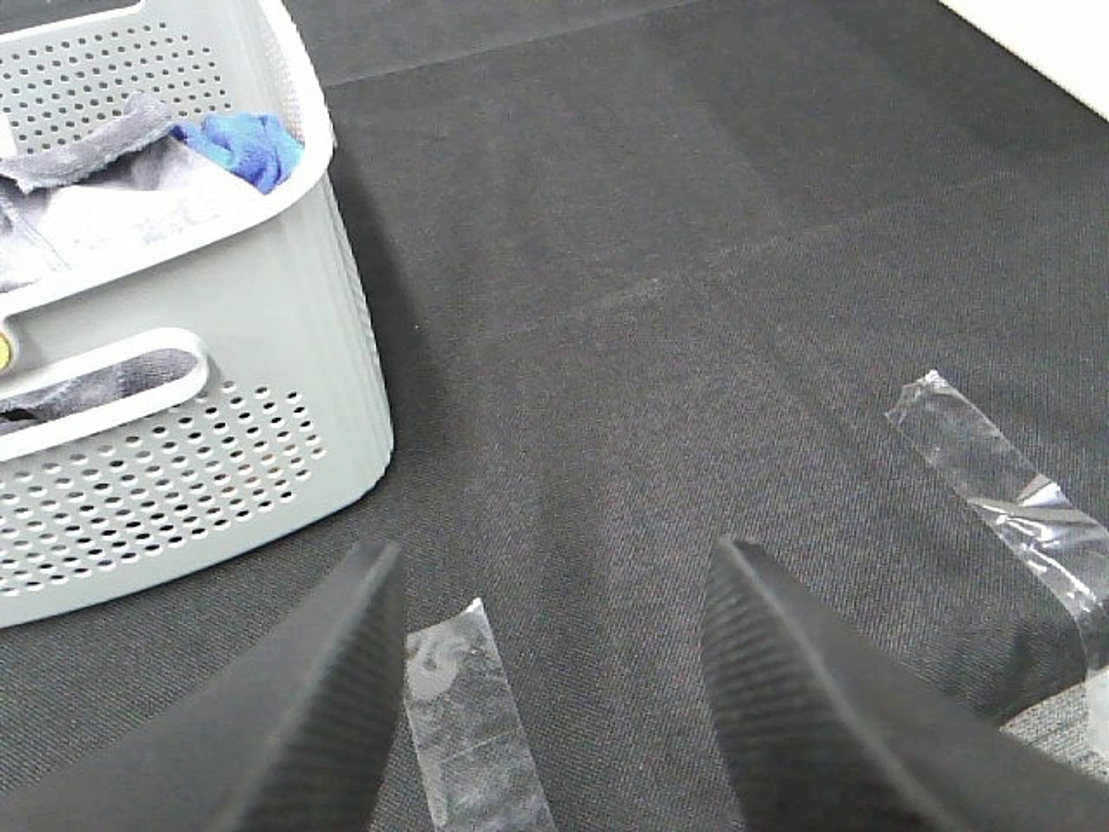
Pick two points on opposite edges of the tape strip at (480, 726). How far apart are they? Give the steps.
Actual size ≈ 4.4 cm
Edges: (416, 747), (517, 715)
Size in the image = √((517 − 416)² + (747 − 715)²) = 106 px
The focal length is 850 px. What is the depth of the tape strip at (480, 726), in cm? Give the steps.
Depth = focal length × actual size / size in the image = 850 × 4.4 / 106 = 35.3 cm
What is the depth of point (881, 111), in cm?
64.7
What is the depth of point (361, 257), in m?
0.571
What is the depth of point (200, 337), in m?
0.318
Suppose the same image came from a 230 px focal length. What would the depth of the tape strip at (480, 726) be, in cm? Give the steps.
Depth = focal length × actual size / size in the image = 230 × 4.4 / 106 = 9.5 cm
